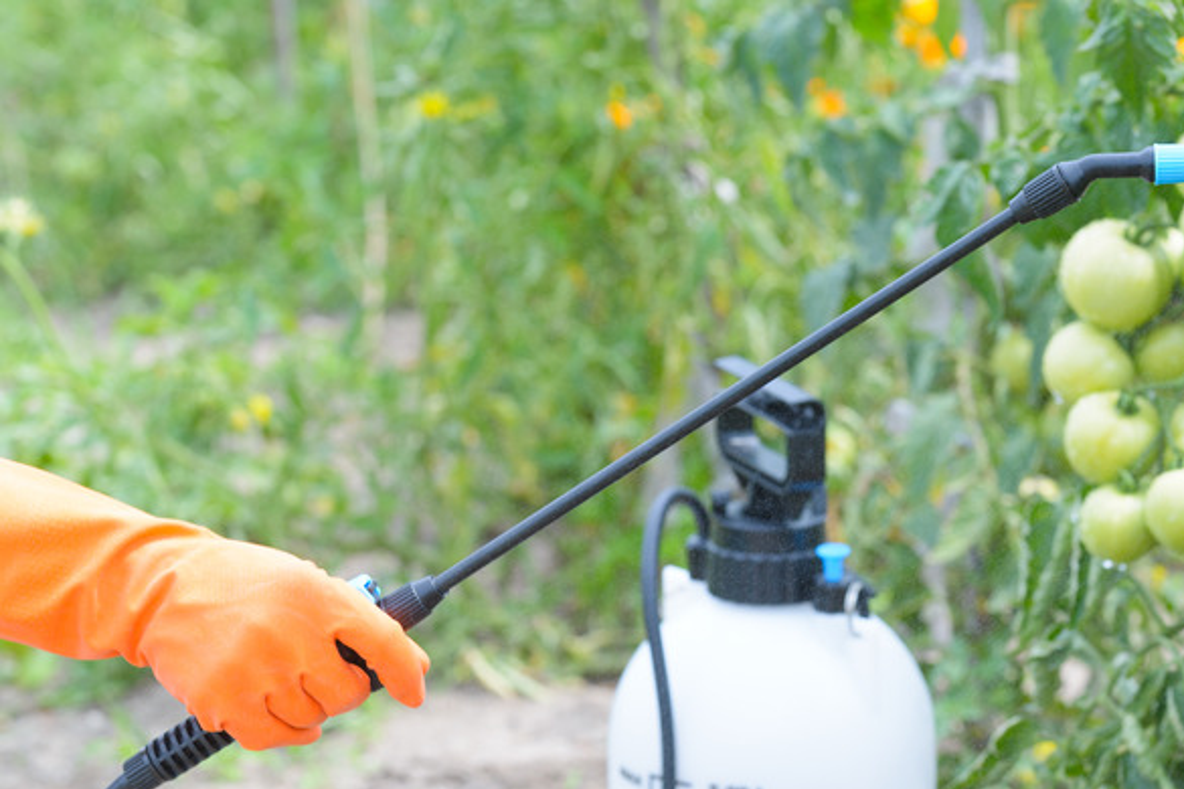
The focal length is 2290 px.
Jaw opening for the green tomato near (1114, 278)? Answer in m.
Answer:
0.07
What depth does the camera see the green tomato near (1114, 278) at? Answer in m.
Answer:
1.36
